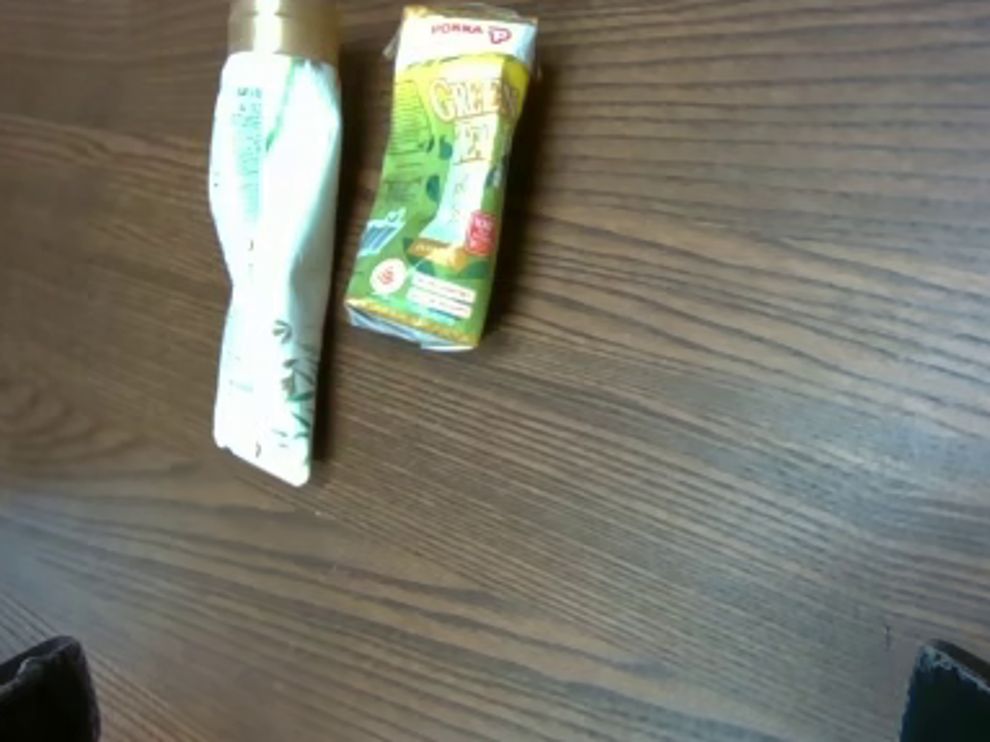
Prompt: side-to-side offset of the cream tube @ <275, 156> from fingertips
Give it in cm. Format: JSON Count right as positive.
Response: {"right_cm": -9.8}

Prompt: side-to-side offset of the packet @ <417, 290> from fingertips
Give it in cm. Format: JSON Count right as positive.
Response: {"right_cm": -3.1}

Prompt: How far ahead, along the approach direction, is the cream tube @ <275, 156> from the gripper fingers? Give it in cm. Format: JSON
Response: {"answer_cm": 30.1}

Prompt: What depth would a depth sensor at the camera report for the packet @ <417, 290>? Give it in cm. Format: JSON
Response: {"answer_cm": 32.4}

